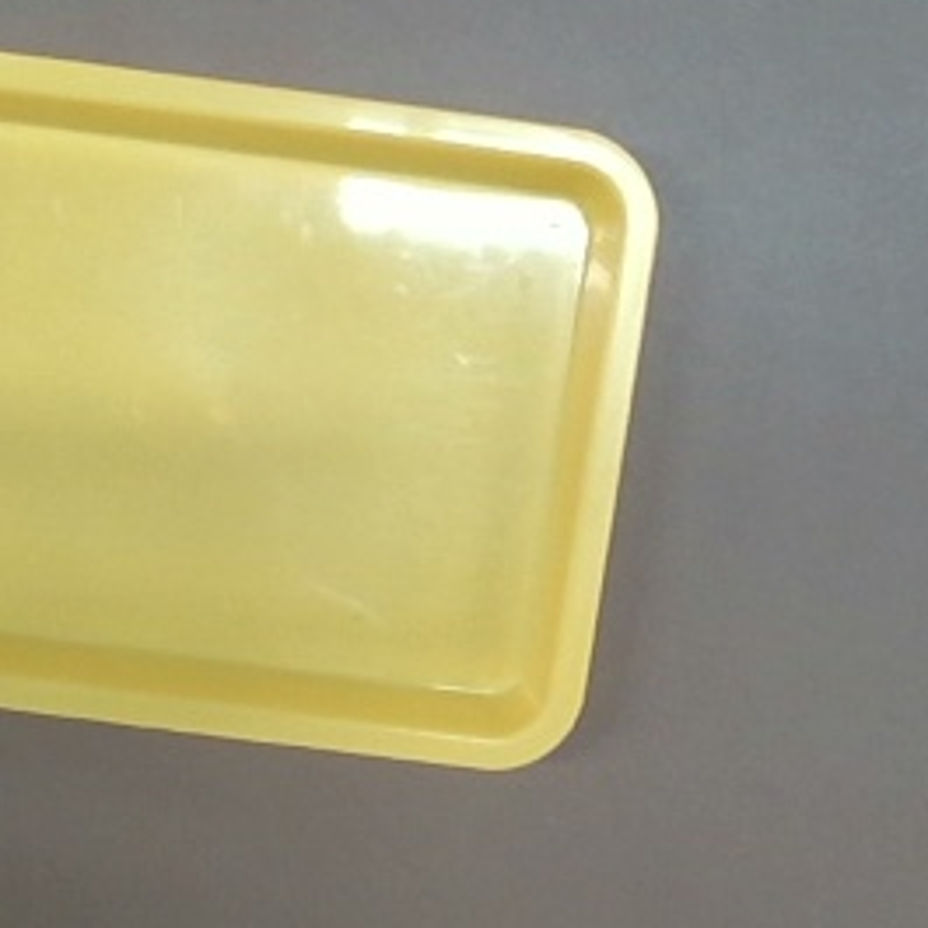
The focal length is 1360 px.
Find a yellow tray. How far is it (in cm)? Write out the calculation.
Position in the image: (218, 393)
Edges: (167, 725), (249, 89)
Apparent size = sqrt((249 - 167)^2 + (725 - 89)^2) = 641 px
Physical size: about 25.9 cm
Depth = focal length * physical size / apparent size = 1360 * 25.9 / 641 = 55.0 cm
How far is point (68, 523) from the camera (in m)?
0.582
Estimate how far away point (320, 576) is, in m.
0.585
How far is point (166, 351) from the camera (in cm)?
57.0
